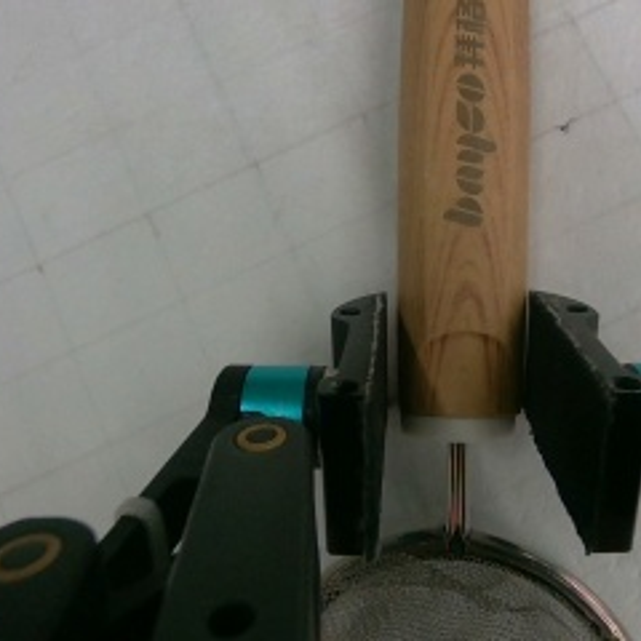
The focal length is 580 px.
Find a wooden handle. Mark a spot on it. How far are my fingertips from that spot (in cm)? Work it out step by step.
Where the fingertips would meet: pixel (442, 364), depth: about 11.2 cm
Wooden handle: pixel (466, 92), depth: about 9.0 cm
Forward = object depth - fingertip depth = 9.0 - 11.2 = -2.2 cm
Right of the fingertips: about 0.2 cm
Down from the fingertips: about -4.4 cm
Total distance = sqrt(forward^2 + right^2 + down^2) = sqrt((-2.2)^2 + 0.2^2 + (-4.4)^2) = 4.9 cm
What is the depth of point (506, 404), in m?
0.088
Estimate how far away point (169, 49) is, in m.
0.119
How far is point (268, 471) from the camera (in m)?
0.060
